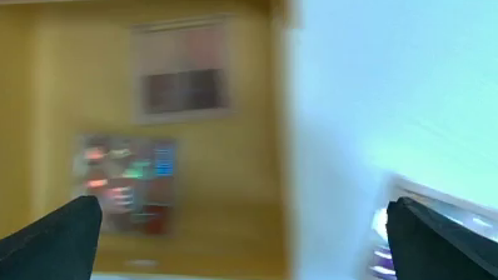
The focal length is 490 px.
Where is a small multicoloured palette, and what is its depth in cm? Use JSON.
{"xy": [127, 171], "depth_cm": 32.6}
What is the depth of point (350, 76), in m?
0.31
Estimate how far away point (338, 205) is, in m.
0.31
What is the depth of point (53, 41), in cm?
34.3
